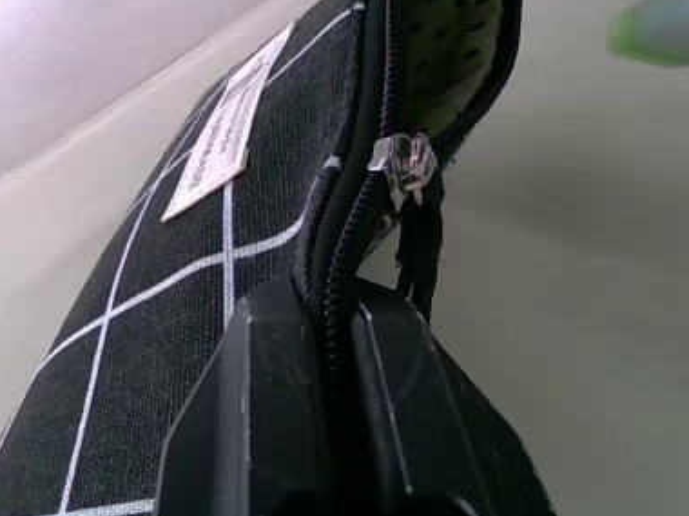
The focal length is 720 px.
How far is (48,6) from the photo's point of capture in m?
0.321

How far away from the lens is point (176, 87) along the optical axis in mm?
268

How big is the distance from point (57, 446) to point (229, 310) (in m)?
0.042

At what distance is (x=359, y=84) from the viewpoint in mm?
111

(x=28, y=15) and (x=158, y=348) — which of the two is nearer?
(x=158, y=348)

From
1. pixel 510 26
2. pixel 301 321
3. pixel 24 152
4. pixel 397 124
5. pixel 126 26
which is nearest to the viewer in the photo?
pixel 301 321

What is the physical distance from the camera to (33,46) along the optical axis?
29.3 centimetres

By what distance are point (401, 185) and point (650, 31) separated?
10.5 centimetres

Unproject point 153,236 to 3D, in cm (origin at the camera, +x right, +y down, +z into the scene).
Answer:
(-3.9, -0.4, 14.1)

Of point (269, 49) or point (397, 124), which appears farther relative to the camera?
point (269, 49)

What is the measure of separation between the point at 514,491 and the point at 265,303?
3.2 centimetres

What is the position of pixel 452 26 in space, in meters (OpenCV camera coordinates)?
(0.021, -0.046, 0.146)

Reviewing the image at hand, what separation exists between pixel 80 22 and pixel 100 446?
0.827 ft

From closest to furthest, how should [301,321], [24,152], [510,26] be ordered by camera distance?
[301,321]
[510,26]
[24,152]

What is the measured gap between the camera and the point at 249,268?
0.349 ft

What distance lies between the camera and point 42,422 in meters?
0.126

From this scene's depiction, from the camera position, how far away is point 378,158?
0.320ft

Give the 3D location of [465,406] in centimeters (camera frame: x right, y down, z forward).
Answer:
(1.1, 1.4, 6.8)

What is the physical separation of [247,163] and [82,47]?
0.203 meters

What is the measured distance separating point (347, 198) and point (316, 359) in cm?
3.0

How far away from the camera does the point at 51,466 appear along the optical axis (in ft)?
0.380

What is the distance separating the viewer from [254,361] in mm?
68

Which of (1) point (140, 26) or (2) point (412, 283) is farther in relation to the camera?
(1) point (140, 26)
